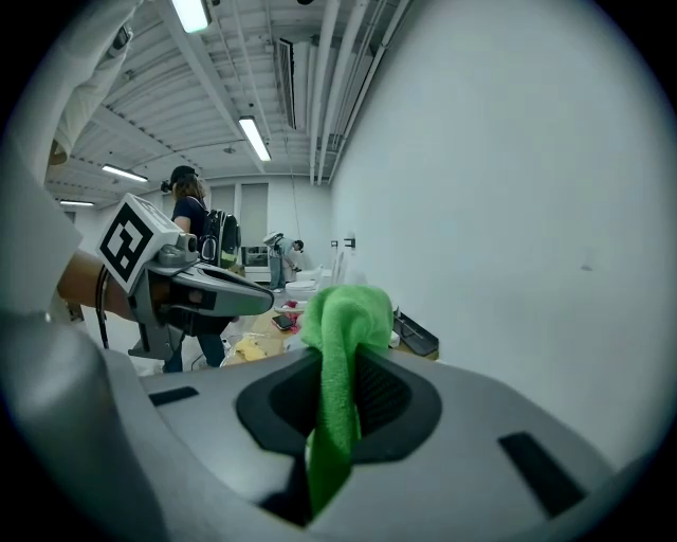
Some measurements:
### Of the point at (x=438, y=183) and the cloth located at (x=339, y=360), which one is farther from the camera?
the point at (x=438, y=183)

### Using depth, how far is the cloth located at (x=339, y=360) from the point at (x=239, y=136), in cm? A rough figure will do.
307 centimetres

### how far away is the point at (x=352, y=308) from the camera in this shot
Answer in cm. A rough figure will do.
10 centimetres

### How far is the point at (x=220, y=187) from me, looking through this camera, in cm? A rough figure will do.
338 centimetres

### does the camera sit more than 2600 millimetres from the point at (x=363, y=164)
no

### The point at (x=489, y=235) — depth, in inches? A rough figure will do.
14 inches

